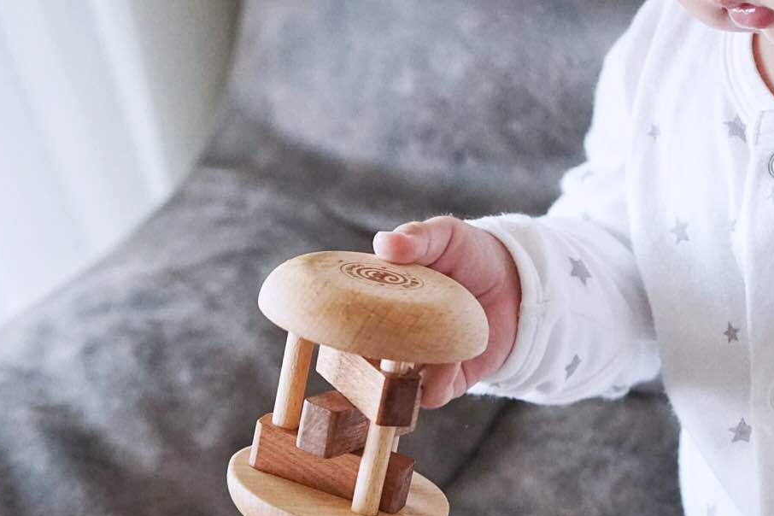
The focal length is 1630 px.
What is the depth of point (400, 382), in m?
0.43
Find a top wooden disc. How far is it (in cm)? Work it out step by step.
Pixel: (375, 307)
Endpoints: (262, 284), (488, 331)
Size in the image = sqrt((488 - 262)^2 + (331 - 284)^2) = 231 px
Physical size: about 5.9 cm
Distance from the camera = focal length * physical size / size in the image = 1630 * 5.9 / 231 = 41.6 cm
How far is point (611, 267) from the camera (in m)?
0.58
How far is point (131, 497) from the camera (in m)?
0.64
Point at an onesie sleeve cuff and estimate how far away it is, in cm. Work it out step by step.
Pixel: (524, 311)
Endpoints: (513, 395), (515, 214)
Size in the image = sqrt((515 - 513)^2 + (395 - 214)^2) = 181 px
Physical size: about 5.8 cm
Distance from the camera = focal length * physical size / size in the image = 1630 * 5.8 / 181 = 52.2 cm
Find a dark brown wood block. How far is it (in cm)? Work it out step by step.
Pixel: (325, 471)
Endpoints: (252, 445), (407, 491)
Size in the image = sqrt((407 - 252)^2 + (491 - 445)^2) = 162 px
Physical size: about 4.6 cm
Distance from the camera = focal length * physical size / size in the image = 1630 * 4.6 / 162 = 46.3 cm
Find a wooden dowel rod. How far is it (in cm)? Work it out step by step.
Pixel: (375, 456)
Endpoints: (362, 513), (397, 360)
Size in the image = sqrt((397 - 362)^2 + (513 - 360)^2) = 157 px
Physical size: about 4.3 cm
Distance from the camera = focal length * physical size / size in the image = 1630 * 4.3 / 157 = 44.6 cm
